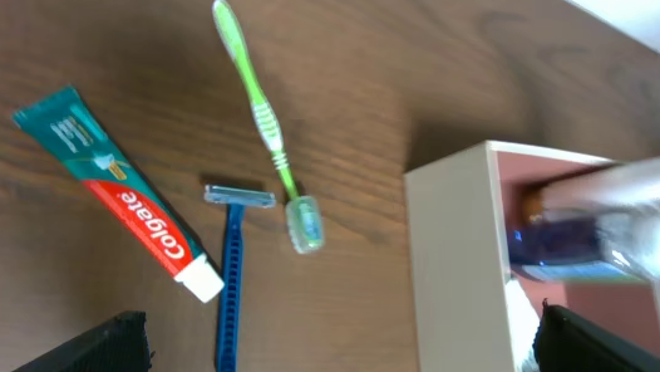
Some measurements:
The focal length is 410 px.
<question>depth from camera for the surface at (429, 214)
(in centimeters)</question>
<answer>The camera is 31 cm from the surface at (429, 214).</answer>
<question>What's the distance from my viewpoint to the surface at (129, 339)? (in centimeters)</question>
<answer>Its depth is about 9 cm.</answer>
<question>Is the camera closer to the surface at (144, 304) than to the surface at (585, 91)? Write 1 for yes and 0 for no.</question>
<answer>1</answer>
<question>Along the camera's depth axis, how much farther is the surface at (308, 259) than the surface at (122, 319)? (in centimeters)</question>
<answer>Approximately 19 cm.</answer>
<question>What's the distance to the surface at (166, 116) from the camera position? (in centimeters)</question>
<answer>That's 26 cm.</answer>
